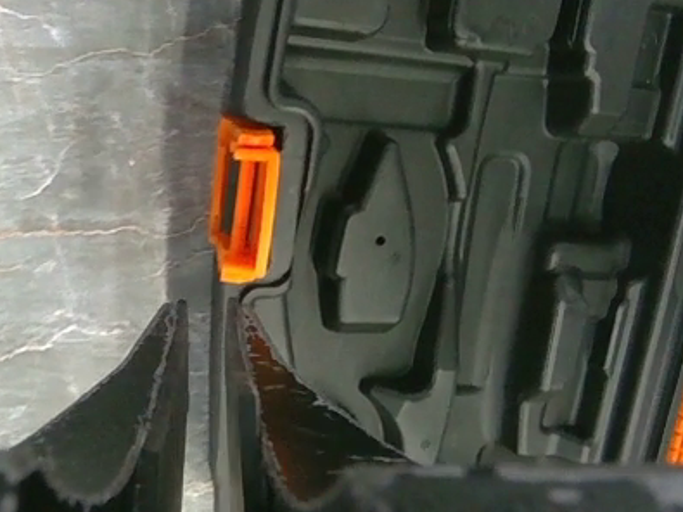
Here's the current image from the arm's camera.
**Check which of the orange latch near (244, 201) and pixel (400, 365) is farther from the camera.**
Pixel (400, 365).

**Tell me which of pixel (360, 203) and pixel (573, 353) is more distant from the lens.**
Pixel (573, 353).

**What's the 3D distance the orange latch near (244, 201) to pixel (457, 73)? Report lengths in centimeters.**
8.5 cm.

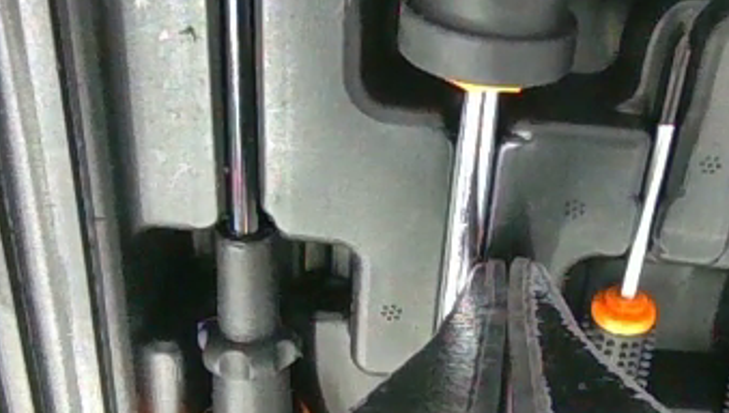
**Check which of pixel (364, 130) and pixel (355, 368) is farther from the camera.**
Pixel (355, 368).

**Tell me which of pixel (708, 390) and pixel (493, 396) is more distant from the lens.**
Pixel (708, 390).

**What's the 3D distance pixel (355, 368) to pixel (493, 396)? Report lengths in centimeters.**
7.8 cm.

